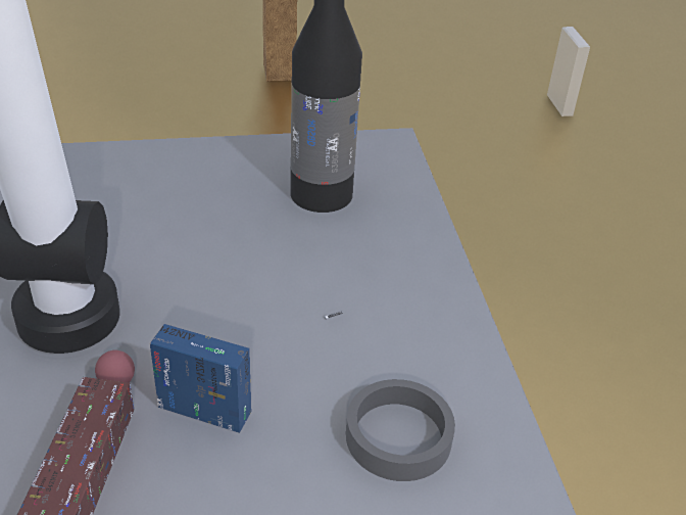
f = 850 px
<question>Estimate the distance between the camera and the box at (202, 377).</question>
<answer>about 28.0 in</answer>
<question>What's the as-the-crow-flies distance from the box at (202, 377) to the ball at (114, 367)?</question>
<answer>about 3.7 in</answer>
<question>Does the ball at (114, 367) or the spot at (363, 121) sit farther from the camera?</question>
<answer>the spot at (363, 121)</answer>
<question>the depth at the spot at (76, 478)?</question>
<answer>about 25.7 in</answer>
<question>how far the spot at (363, 121) from the spot at (358, 456)</question>
<answer>about 75.7 in</answer>
